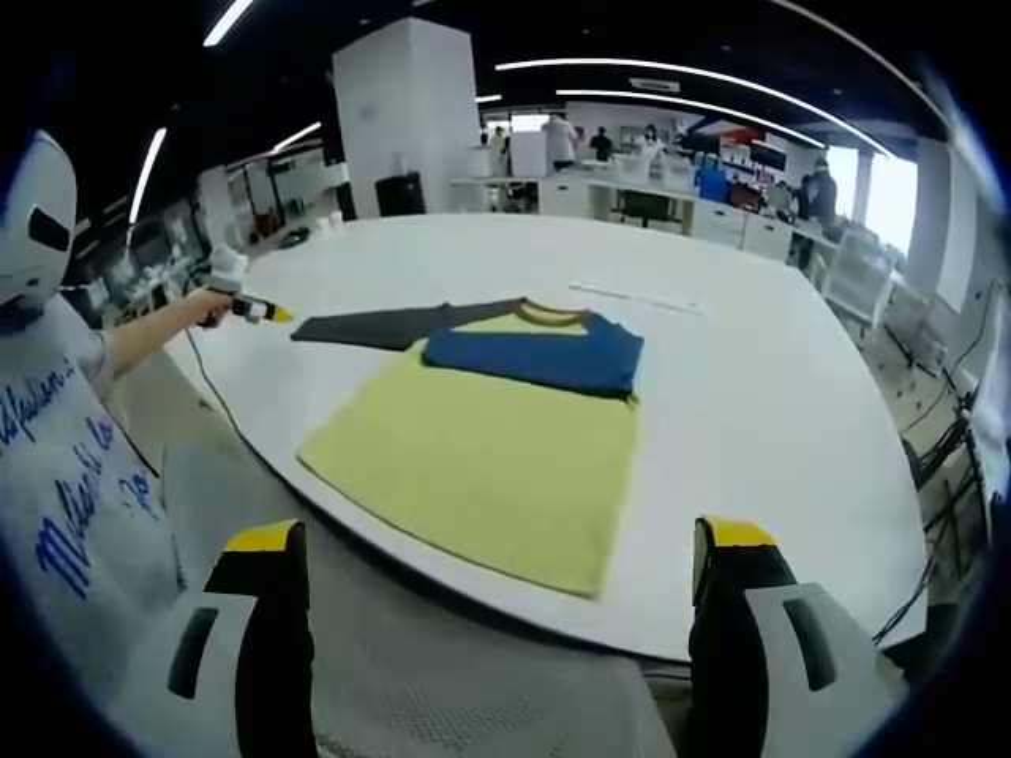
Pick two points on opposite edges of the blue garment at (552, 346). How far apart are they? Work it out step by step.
Actual size ≈ 26.3 cm
Endpoints: (469, 331), (637, 362)
Size in pixels = √((637 − 469)² + (362 − 331)²) = 171 px
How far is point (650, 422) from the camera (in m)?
0.364
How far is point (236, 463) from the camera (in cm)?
36.1
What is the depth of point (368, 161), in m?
2.566
